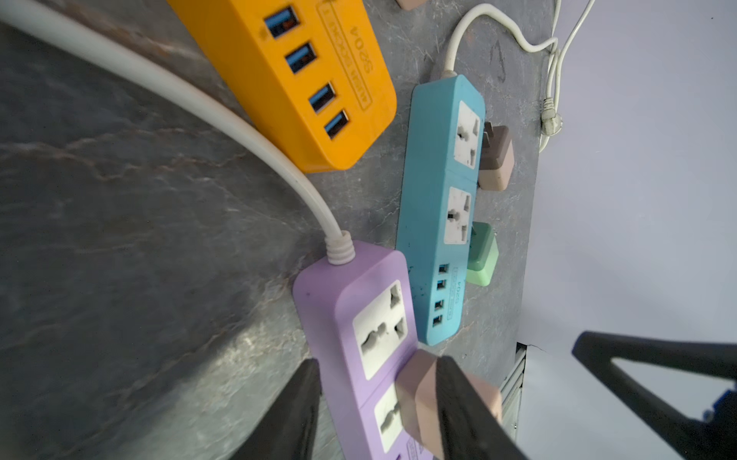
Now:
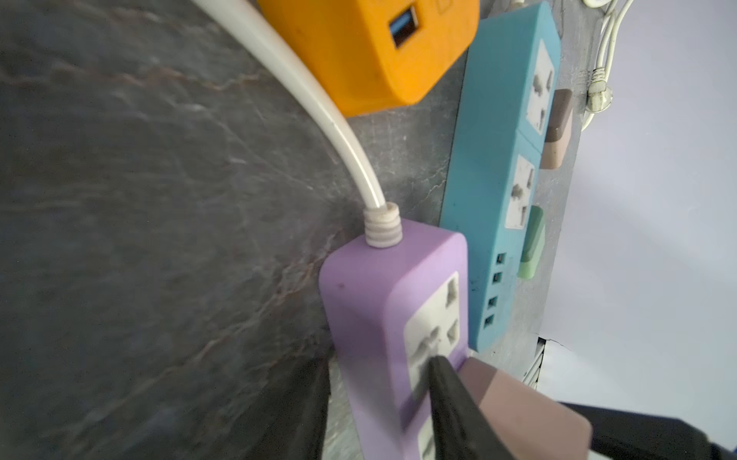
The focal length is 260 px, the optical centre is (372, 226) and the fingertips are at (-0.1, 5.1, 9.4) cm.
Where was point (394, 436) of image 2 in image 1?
[353, 408]
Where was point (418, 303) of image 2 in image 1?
[364, 304]
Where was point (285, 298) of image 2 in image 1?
[267, 304]
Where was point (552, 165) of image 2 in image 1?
[499, 187]
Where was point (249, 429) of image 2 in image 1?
[242, 404]
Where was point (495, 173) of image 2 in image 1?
[433, 202]
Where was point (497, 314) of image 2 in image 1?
[446, 315]
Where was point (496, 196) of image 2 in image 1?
[435, 220]
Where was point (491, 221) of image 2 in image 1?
[432, 239]
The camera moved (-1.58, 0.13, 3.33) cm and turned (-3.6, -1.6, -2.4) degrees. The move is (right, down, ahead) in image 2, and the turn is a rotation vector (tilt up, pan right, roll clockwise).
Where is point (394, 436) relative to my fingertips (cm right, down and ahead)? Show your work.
Match in image 1: (353, 408)
Lens distortion: small
Corrected for the turn = (353, 408) rotated by (3.6, 1.6, 2.4) degrees = (354, 384)
Disparity in y = 384 - 436 = -52 px
Pixels from centre = 384 - 226 = 158 px
Depth = (focal length * move down - pixels from centre * move ahead) / disparity = (260 * 0.13 - 158 * 3.33) / (-52) = (33.8 - 526.14) / (-52) = -492.34 / (-52) = 9.5 cm
Right of the camera: about 0.8 cm
Down from the camera: about 7.2 cm
Offset = (right, down, depth) - fingertips = (0.8, 7.2, 9.5) - (-0.1, 5.1, 9.4) = (0.9, 2.1, 0.1) cm
Between the fingers? no
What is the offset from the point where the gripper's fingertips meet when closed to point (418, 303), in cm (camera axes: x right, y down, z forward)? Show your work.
Match in image 1: (364, 304)
Lens distortion: small
Corrected for the turn = (364, 304) rotated by (3.6, 1.6, 2.4) degrees = (368, 286)
Disparity in x = 368 - 418 = -50 px
Pixels from centre = 368 - 372 = -4 px
Depth = (focal length * move right - pixels from centre * move ahead) / disparity = (260 * (-1.58) - (-4) * 3.33) / (-50) = (-410.8 - (-13.32)) / (-50) = -397.48 / (-50) = 7.9 cm
Right of the camera: about 1.4 cm
Down from the camera: about 2.2 cm
Offset = (right, down, depth) - fingertips = (1.4, 2.2, 7.9) - (-0.1, 5.1, 9.4) = (1.5, -2.9, -1.5) cm
Between the fingers? no
